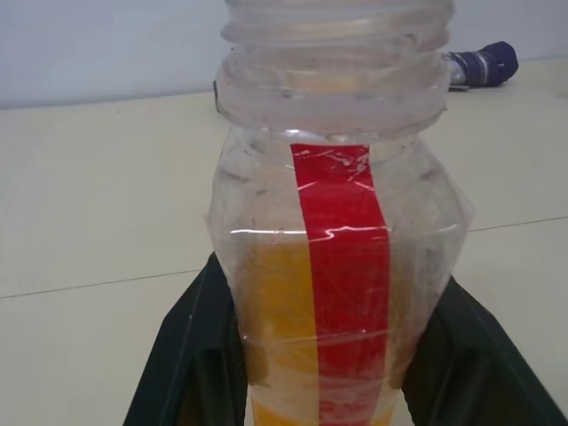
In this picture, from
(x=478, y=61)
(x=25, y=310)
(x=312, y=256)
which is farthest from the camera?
(x=478, y=61)

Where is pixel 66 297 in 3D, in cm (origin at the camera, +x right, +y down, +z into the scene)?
(-13.8, 5.2, 21.6)

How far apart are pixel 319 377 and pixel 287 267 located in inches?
0.91

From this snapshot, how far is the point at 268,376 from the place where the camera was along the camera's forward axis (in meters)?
0.068

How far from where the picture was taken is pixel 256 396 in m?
0.072

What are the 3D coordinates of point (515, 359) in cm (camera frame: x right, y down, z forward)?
(4.0, 2.5, 6.1)

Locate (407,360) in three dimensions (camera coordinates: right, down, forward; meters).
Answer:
(0.023, 0.028, 0.068)

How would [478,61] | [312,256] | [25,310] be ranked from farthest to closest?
[478,61]
[25,310]
[312,256]

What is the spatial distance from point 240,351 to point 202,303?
0.012 m

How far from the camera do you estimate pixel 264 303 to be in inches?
2.41

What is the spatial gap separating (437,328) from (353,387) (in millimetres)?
19

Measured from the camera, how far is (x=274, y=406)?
0.234 ft

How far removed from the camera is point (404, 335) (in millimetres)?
64

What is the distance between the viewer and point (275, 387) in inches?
2.71

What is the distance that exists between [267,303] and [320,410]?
0.026 meters

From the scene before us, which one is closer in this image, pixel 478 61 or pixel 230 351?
pixel 230 351

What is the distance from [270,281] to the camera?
2.36 inches

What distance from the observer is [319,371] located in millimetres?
64

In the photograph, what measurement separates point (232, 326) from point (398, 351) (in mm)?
31

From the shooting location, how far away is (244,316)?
2.54 inches

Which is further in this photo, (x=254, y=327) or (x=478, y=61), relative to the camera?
(x=478, y=61)

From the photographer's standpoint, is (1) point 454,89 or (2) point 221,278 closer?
(2) point 221,278
